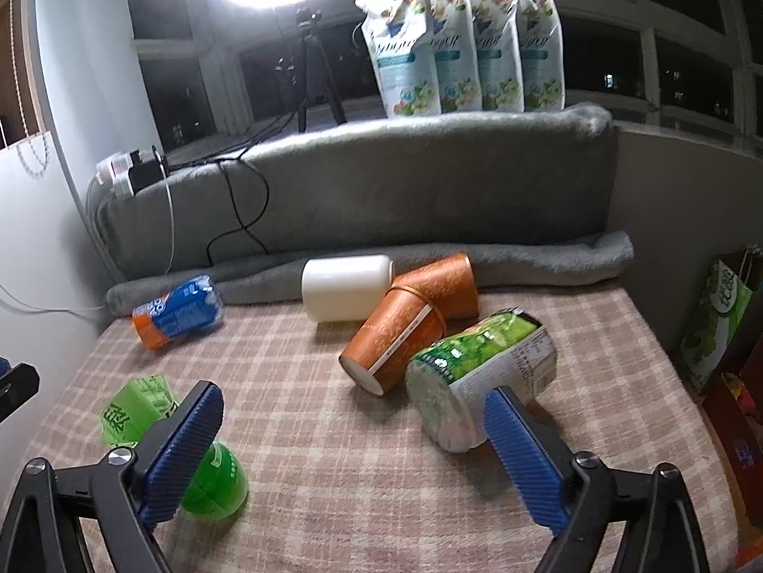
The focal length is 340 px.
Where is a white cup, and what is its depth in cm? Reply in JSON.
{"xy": [346, 295], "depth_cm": 35.7}
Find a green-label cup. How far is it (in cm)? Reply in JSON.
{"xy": [481, 378], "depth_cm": 19.8}
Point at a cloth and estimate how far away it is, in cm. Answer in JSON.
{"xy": [376, 496], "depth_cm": 21.8}
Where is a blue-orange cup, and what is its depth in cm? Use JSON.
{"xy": [179, 317], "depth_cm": 40.4}
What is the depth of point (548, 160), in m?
0.33
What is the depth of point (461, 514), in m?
0.19
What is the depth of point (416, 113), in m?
0.43
